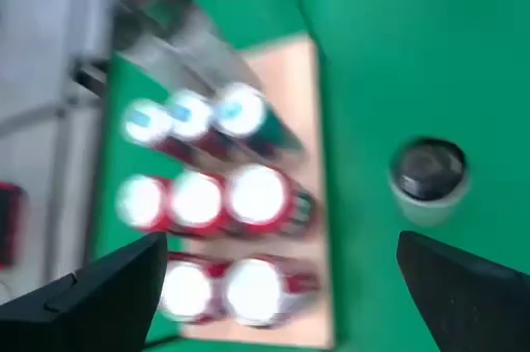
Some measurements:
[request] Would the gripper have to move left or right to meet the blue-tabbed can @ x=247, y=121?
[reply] left
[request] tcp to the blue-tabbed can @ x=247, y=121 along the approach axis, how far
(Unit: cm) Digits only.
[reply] 20
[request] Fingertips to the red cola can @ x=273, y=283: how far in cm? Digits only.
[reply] 17
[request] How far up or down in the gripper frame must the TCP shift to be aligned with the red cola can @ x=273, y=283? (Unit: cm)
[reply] 11 down
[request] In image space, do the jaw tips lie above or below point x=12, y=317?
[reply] above
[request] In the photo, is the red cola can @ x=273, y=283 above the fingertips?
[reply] no
